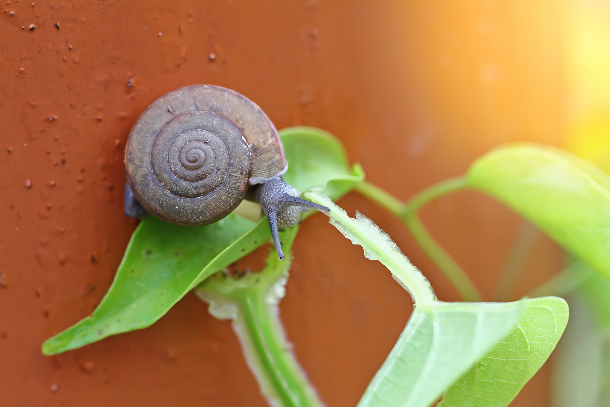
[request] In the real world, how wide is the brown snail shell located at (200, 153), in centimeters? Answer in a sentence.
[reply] The brown snail shell located at (200, 153) is roughly 2.8 cm across.
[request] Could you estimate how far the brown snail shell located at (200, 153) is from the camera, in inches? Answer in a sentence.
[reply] The depth of the brown snail shell located at (200, 153) is 4.1 in.
